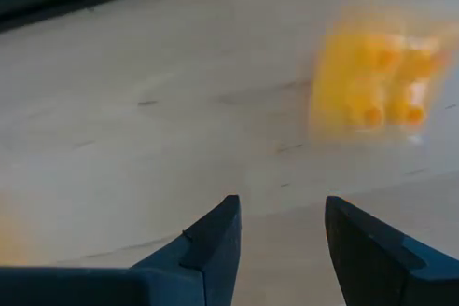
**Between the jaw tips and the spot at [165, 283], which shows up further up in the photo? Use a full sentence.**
The jaw tips are further up in the photo.

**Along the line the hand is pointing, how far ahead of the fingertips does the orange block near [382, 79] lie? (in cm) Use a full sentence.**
For the fingertips to be even with the orange block near [382, 79], the arm must advance 2.4 centimeters.

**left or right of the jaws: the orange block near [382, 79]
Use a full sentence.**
Compared with the jaws, the orange block near [382, 79] is off to the right.

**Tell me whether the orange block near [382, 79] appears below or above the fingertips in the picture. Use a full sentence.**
The orange block near [382, 79] appears above the fingertips in the picture.

